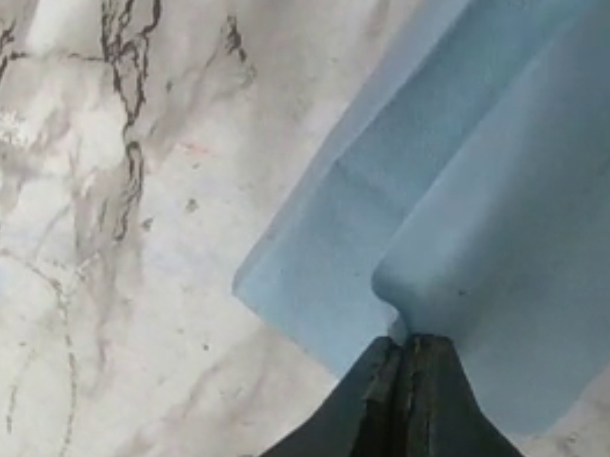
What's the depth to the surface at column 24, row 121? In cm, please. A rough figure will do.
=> Estimated at 19 centimetres.
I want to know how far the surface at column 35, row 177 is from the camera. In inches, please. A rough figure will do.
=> Looks like 7 inches.
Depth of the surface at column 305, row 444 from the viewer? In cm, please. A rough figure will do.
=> I'd say 10 centimetres.
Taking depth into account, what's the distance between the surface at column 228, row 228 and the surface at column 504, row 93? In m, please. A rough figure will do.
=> approx 0.06 metres
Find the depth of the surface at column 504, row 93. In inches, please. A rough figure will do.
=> It's 6 inches away.
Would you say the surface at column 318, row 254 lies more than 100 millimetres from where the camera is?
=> Yes.
